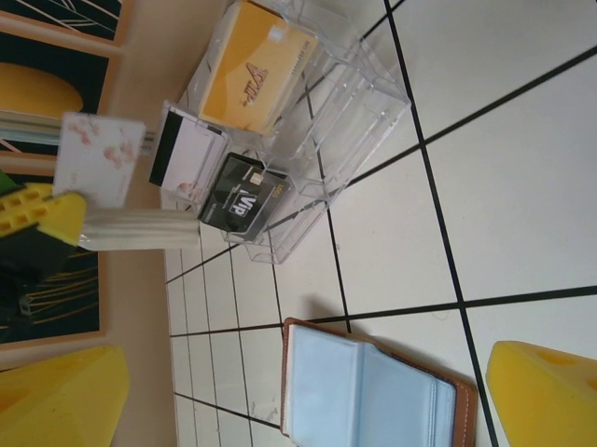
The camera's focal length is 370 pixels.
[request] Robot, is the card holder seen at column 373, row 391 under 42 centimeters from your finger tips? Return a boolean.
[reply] True
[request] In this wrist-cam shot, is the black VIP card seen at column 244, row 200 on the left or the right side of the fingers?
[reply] Left
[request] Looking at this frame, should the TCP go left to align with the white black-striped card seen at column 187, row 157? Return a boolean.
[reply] True
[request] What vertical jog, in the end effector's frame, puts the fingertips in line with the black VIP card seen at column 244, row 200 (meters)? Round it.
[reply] Down 0.05 meters
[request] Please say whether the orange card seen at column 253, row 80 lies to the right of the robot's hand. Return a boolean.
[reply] False
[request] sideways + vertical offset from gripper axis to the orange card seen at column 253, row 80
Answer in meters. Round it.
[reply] Left 0.03 meters, then up 0.05 meters
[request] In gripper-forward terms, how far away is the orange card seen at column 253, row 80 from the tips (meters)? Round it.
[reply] About 0.21 meters
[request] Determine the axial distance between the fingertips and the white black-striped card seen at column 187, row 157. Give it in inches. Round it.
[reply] About 10 inches
